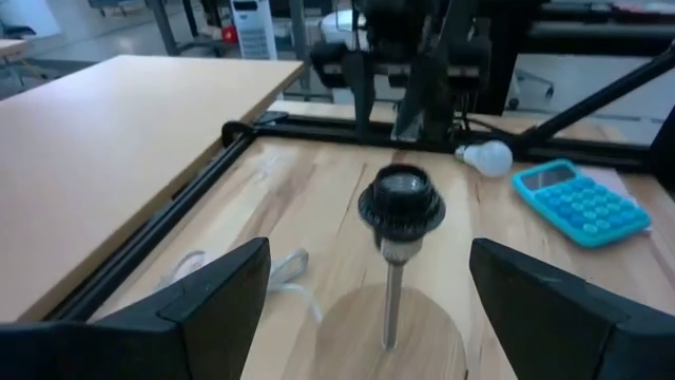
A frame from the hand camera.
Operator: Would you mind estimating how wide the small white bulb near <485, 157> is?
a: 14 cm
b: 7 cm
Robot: b
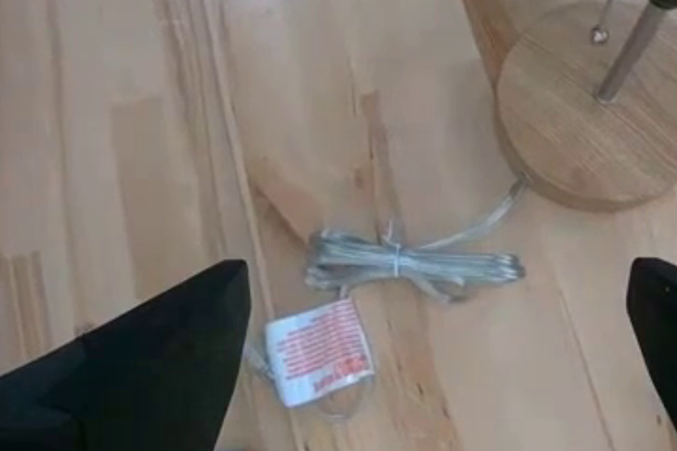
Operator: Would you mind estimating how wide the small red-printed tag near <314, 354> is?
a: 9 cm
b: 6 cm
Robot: b
